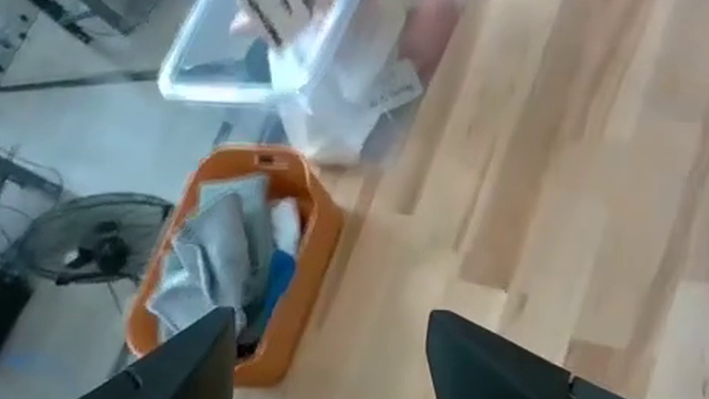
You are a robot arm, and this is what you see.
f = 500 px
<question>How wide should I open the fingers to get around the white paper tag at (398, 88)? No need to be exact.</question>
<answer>3 cm</answer>
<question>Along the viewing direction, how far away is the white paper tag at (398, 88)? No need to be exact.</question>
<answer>43 cm</answer>
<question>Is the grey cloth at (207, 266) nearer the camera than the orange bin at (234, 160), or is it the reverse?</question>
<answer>The grey cloth</answer>
